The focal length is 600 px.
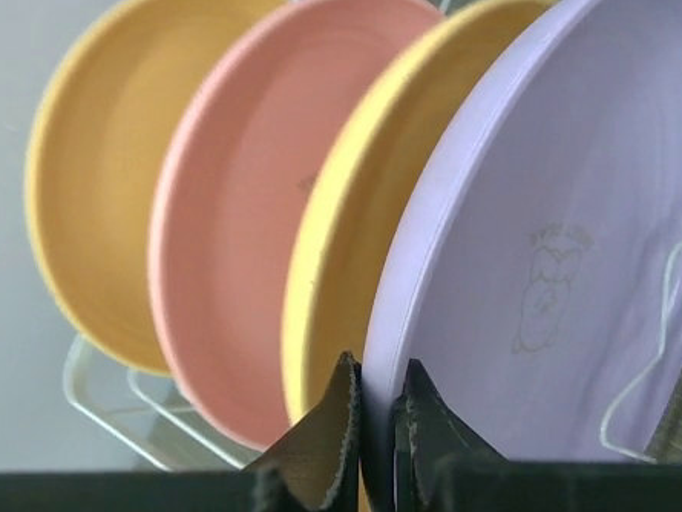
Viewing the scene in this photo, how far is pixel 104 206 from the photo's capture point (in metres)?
0.283

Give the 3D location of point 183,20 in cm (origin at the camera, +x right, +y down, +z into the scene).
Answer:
(-6.9, -10.4, 28.0)

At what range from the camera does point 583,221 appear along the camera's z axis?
18.4cm

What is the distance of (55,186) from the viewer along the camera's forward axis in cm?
25.6

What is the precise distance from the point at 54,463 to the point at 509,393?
37.0cm

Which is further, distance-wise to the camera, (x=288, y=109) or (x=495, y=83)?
(x=288, y=109)

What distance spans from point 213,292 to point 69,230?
83 mm

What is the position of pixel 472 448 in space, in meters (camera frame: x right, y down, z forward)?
(0.019, 0.028, 0.085)

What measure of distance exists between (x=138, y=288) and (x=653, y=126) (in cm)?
23.5

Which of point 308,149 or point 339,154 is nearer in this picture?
point 339,154

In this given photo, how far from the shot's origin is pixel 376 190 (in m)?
0.166

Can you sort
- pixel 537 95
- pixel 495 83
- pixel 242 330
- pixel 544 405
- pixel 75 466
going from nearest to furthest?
pixel 495 83, pixel 537 95, pixel 544 405, pixel 242 330, pixel 75 466

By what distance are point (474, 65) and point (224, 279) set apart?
0.380 ft

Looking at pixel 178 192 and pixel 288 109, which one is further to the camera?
pixel 288 109

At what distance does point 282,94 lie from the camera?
23.1cm

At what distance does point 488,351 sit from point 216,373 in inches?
4.12

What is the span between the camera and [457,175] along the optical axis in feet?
0.363

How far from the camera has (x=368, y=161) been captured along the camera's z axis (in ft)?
0.515

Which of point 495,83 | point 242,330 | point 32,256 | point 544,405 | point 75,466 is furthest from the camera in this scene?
point 75,466

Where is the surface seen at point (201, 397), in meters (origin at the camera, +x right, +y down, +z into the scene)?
(-0.050, 0.051, 0.219)

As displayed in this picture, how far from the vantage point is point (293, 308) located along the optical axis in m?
0.161

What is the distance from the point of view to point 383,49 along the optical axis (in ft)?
0.840
